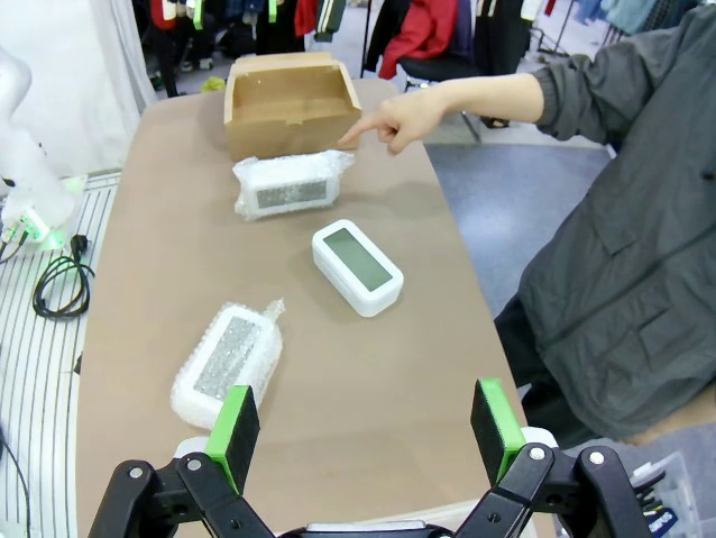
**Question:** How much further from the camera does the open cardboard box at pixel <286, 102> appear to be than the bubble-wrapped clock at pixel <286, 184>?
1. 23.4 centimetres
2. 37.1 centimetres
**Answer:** 1

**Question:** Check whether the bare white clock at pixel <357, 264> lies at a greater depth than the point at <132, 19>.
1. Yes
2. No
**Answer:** 2

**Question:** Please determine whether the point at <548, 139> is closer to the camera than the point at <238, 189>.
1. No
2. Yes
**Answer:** 1

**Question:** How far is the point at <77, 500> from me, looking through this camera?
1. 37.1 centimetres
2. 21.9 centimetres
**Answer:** 1

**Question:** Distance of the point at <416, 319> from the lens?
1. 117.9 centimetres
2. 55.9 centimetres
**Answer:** 2

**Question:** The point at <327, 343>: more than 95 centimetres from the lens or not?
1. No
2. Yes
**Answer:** 1

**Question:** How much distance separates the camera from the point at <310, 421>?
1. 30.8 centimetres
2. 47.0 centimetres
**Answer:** 2

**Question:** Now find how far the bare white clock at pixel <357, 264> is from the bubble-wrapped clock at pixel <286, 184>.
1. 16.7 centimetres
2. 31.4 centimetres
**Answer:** 1

